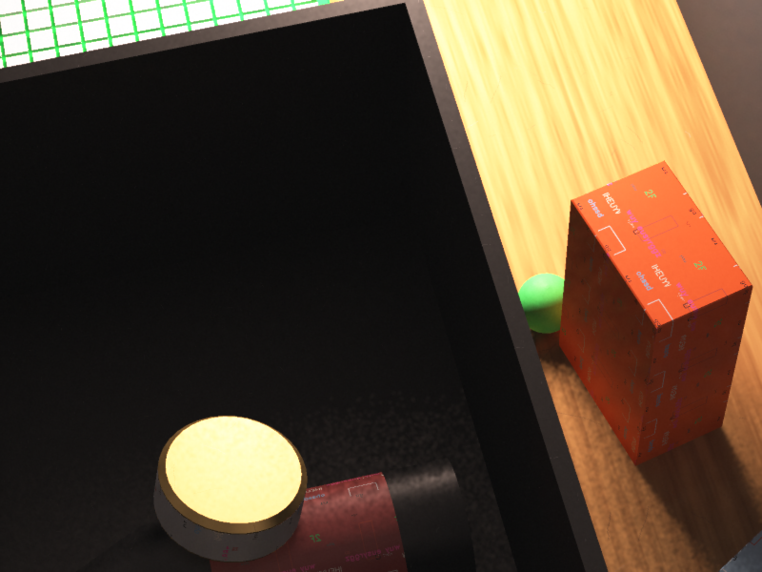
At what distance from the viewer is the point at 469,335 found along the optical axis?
125.9 centimetres

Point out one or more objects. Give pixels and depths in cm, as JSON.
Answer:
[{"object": "box", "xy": [651, 311], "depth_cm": 117.6}]

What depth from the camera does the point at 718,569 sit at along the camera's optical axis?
4.157 ft

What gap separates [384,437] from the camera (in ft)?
4.331

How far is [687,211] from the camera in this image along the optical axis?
1212 mm

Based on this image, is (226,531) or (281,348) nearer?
(226,531)

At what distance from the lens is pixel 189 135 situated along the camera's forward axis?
1288mm

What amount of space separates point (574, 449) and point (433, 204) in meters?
0.179

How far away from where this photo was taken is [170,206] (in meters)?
1.343

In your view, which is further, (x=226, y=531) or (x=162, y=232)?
(x=162, y=232)

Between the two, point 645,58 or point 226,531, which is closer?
point 226,531

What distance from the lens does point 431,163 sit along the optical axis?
1.262 m

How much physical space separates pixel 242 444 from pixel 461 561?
0.474ft

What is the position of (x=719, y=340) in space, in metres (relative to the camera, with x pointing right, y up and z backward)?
(0.198, -0.032, -1.220)

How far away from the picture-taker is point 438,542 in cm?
120.5

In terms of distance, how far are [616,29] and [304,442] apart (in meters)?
0.400

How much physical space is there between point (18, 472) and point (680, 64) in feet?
1.787

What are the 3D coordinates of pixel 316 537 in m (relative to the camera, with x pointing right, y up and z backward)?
(-0.037, -0.144, -1.200)
